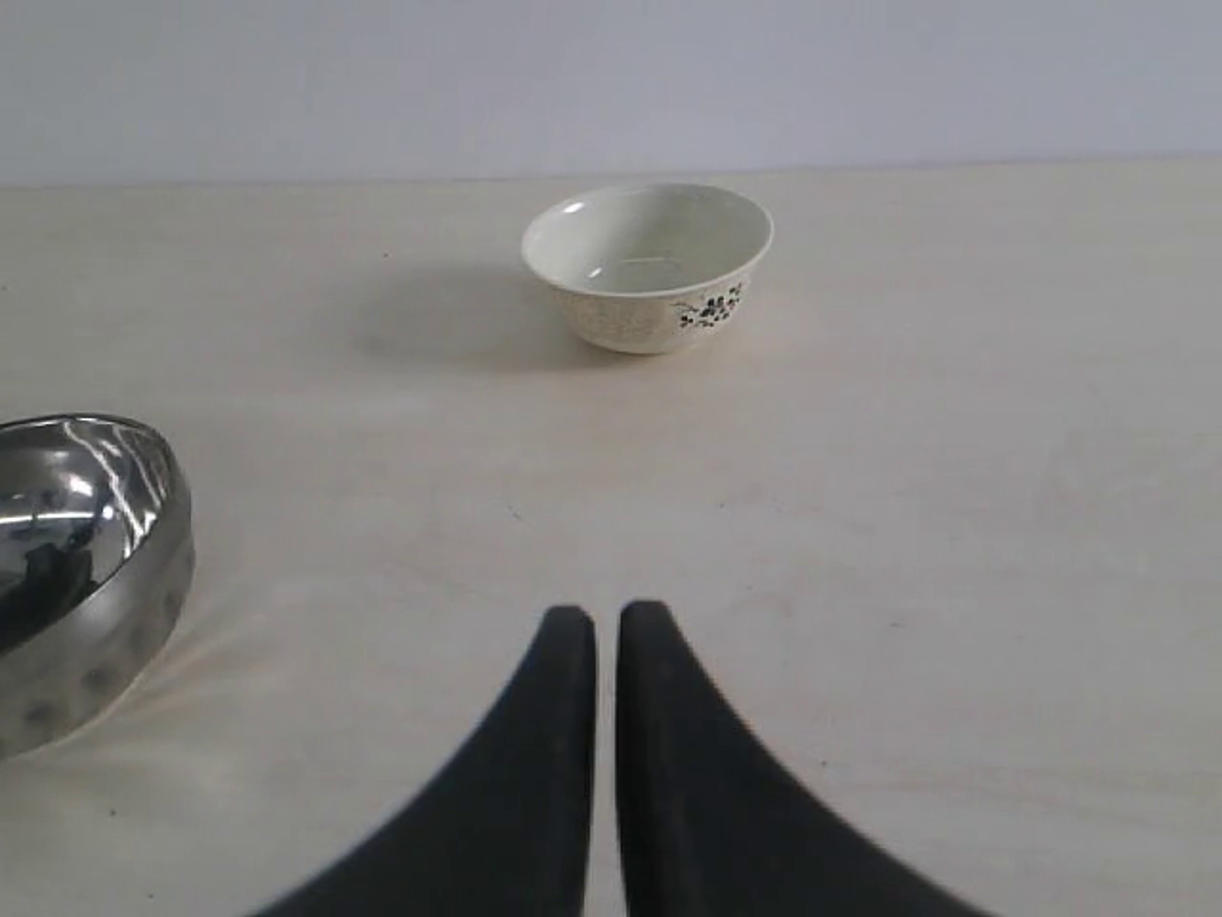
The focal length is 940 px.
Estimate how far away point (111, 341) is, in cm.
54.5
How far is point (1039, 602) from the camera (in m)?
0.33
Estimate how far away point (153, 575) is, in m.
0.32
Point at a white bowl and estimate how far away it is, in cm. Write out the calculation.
Pixel: (646, 262)
Edges: (531, 268), (753, 268)
Apparent size = 753 - 531 = 222 px
Real size ≈ 11.3 cm
Depth = focal length × real size / apparent size = 940 × 11.3 / 222 = 47.8 cm
